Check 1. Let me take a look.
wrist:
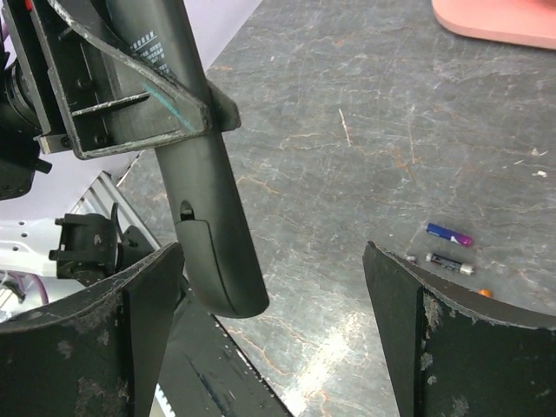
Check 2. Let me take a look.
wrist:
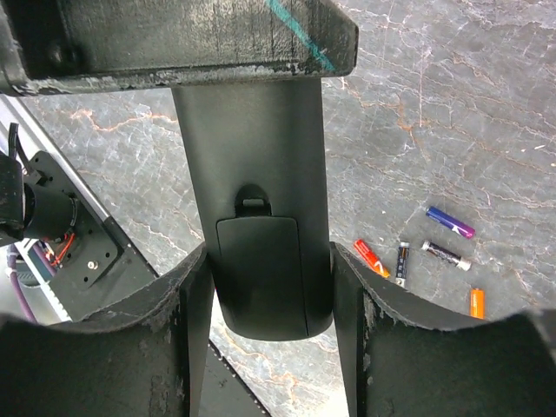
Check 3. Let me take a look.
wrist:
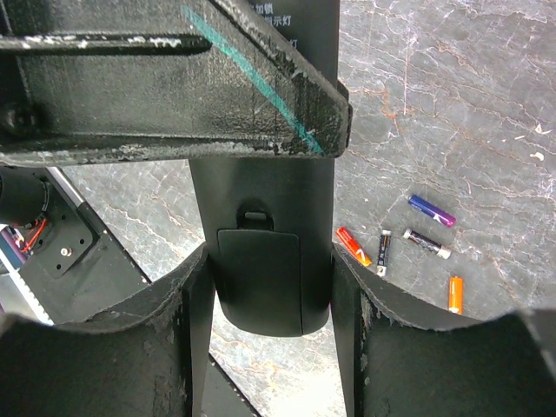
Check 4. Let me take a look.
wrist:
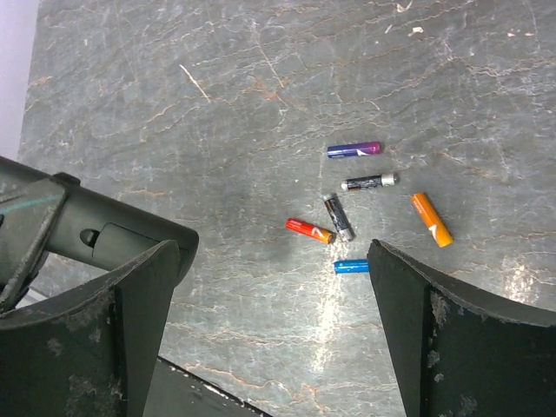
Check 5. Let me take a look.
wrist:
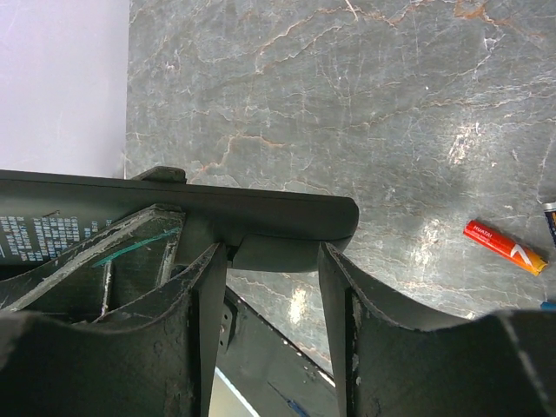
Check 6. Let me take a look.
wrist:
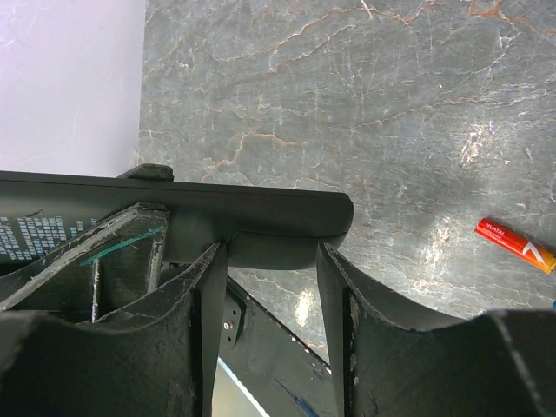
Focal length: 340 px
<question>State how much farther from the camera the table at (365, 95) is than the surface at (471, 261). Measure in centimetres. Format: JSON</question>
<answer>{"result_cm": 4.1}</answer>
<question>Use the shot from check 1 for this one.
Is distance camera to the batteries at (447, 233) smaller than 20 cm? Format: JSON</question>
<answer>{"result": false}</answer>
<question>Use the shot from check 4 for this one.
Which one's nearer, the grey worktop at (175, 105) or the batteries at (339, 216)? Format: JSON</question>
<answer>{"result": "batteries"}</answer>
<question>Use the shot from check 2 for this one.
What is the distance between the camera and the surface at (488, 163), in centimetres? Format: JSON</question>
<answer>{"result_cm": 31.1}</answer>
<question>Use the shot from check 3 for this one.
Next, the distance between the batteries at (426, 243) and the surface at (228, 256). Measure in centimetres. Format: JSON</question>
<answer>{"result_cm": 23.9}</answer>
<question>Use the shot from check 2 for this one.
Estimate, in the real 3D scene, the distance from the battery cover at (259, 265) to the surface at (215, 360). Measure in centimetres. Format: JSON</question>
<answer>{"result_cm": 27.4}</answer>
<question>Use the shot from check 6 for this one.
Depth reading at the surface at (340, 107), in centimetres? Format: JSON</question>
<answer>{"result_cm": 27.4}</answer>
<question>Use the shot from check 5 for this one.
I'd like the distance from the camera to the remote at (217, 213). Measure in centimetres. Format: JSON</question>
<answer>{"result_cm": 13.9}</answer>
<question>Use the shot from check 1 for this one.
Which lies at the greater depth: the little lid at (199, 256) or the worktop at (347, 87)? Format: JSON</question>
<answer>{"result": "worktop"}</answer>
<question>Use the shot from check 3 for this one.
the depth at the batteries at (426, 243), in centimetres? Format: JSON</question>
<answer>{"result_cm": 30.2}</answer>
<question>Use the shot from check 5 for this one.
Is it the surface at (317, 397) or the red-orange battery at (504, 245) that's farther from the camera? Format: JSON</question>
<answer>{"result": "surface at (317, 397)"}</answer>
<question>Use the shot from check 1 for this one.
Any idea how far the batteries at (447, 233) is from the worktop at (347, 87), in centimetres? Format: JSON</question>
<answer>{"result_cm": 26.3}</answer>
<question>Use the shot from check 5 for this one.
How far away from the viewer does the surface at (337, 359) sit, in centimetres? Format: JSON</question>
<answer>{"result_cm": 10.6}</answer>
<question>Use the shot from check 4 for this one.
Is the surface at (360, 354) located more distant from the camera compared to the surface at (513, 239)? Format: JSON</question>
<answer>{"result": true}</answer>
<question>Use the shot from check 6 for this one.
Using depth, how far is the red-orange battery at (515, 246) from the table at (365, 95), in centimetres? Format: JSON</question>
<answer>{"result_cm": 14.3}</answer>
